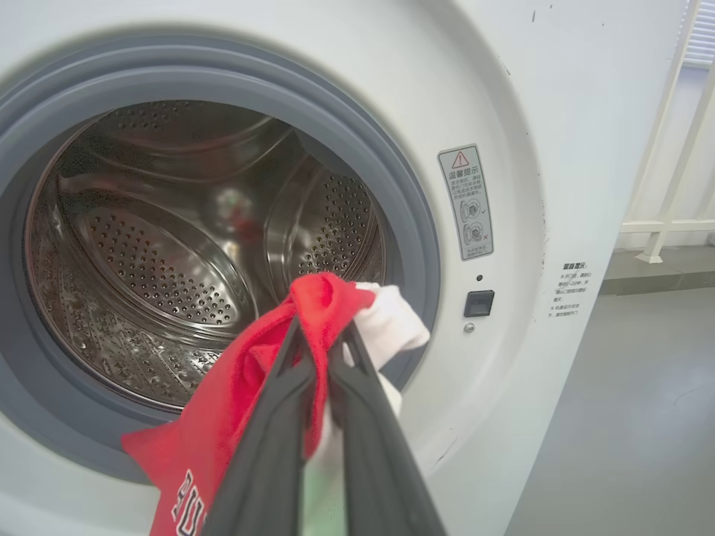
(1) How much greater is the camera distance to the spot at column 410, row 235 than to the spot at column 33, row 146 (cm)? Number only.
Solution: 8.4
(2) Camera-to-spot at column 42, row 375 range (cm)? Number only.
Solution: 24.1
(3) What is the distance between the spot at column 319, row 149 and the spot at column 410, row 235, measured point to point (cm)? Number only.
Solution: 8.2
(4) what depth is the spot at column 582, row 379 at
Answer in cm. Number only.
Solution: 91.6
